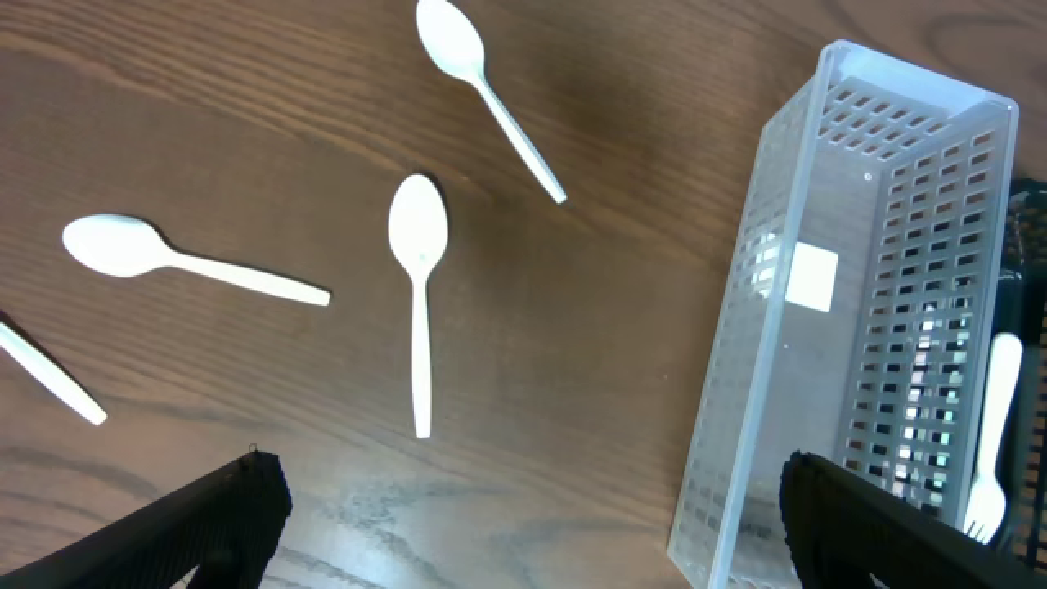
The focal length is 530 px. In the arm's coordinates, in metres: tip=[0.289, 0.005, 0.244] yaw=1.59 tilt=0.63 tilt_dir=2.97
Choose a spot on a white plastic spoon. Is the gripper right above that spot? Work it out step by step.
White plastic spoon: at (35, 360)
Spot straight below the gripper: (472, 408)
Gap right in the picture: about -0.262 m
Gap up in the picture: about 0.027 m
Picture right, in the arm's axes = (cos(yaw), sin(yaw)) = (cos(1.59), sin(1.59)) = (-0.019, 1.000)
Picture up, in the arm's axes = (-sin(yaw), cos(yaw)) = (-1.000, -0.019)
Move = gap right * picture right + gap up * picture up = -0.262 * (-0.019, 1.000) + 0.027 * (-1.000, -0.019) = (-0.022, -0.263) m
Goal = tip + move = (0.289, 0.005) + (-0.022, -0.263) = (0.267, -0.258) m
Length of the move = sqrt((-0.022)^2 + (-0.263)^2) = 0.264 m
Lined up (within 0.02 m)? 0.264 >= 0.02, so no
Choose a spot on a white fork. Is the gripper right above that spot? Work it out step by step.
White fork: at (987, 506)
Spot straight below the gripper: (472, 408)
Gap right in the picture: about 0.355 m
Gap up in the picture: about -0.067 m
Picture right, in the arm's axes = (cos(yaw), sin(yaw)) = (cos(1.59), sin(1.59)) = (-0.019, 1.000)
Picture up, in the arm's axes = (-sin(yaw), cos(yaw)) = (-1.000, -0.019)
Move = gap right * picture right + gap up * picture up = 0.355 * (-0.019, 1.000) + (-0.067) * (-1.000, -0.019) = (0.060, 0.356) m
Goal = tip + move = (0.289, 0.005) + (0.060, 0.356) = (0.349, 0.361) m
Length of the move = sqrt(0.060^2 + 0.356^2) = 0.361 m
Lined up (within 0.02 m)? 0.361 >= 0.02, so no
